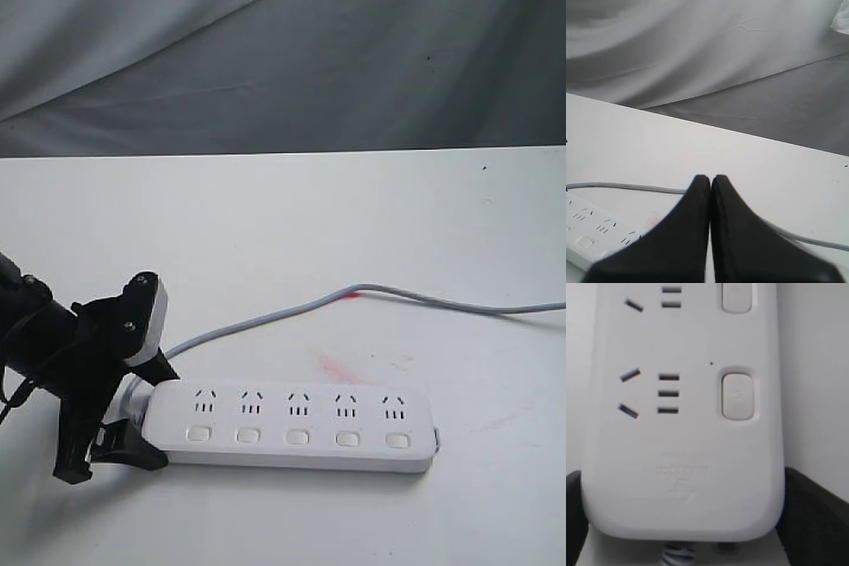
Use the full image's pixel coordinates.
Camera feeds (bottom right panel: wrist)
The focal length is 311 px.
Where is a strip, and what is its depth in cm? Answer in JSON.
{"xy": [680, 442], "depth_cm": 10.7}
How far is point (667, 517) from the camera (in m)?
0.10
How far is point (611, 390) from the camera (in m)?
0.11
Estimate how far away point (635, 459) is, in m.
0.10
